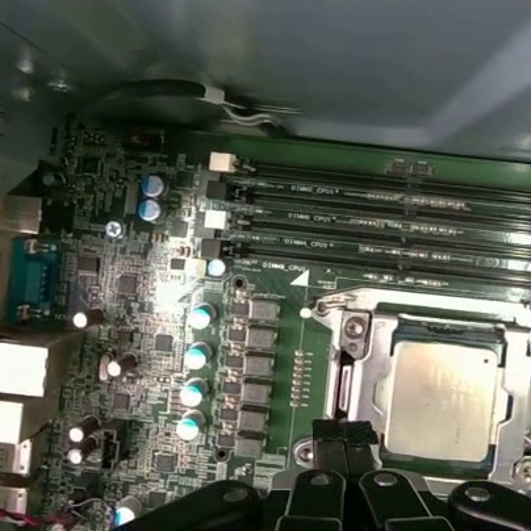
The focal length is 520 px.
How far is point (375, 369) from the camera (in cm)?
19.0
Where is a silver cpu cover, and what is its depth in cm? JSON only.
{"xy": [440, 397], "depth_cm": 18.9}
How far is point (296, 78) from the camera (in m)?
0.136
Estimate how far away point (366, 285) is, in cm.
19.7
